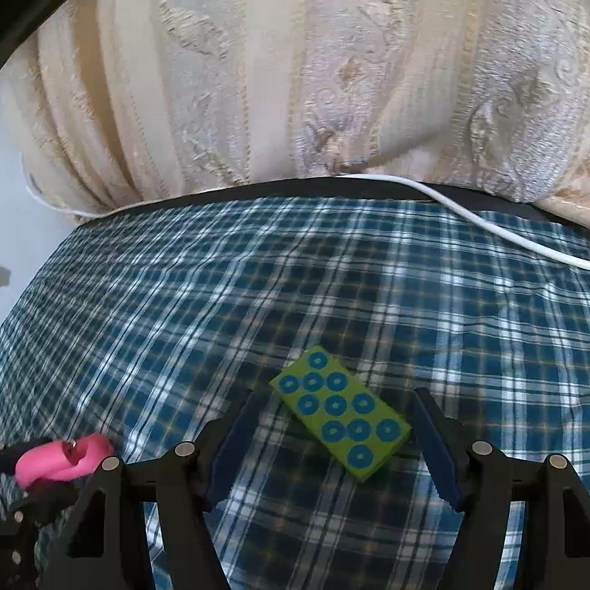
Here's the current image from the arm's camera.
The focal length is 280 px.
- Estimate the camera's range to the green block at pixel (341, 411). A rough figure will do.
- about 11 cm
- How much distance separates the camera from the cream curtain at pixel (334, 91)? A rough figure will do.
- about 19 cm
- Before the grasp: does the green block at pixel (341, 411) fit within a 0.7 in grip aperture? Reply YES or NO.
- NO
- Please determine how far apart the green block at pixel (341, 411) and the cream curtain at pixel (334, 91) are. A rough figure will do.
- about 26 cm
